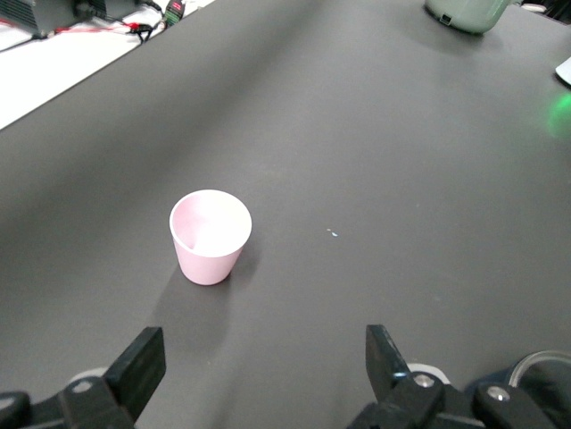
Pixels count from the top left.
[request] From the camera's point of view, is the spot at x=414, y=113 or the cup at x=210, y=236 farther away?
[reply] The spot at x=414, y=113.
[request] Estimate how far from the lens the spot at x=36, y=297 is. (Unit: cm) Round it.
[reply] 32 cm.
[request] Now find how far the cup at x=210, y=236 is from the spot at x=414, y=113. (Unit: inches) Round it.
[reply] 20 in.
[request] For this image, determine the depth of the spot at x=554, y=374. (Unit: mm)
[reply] 328 mm.
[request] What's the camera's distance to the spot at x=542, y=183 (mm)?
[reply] 662 mm.
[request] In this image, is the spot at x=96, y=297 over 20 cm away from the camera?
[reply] Yep.
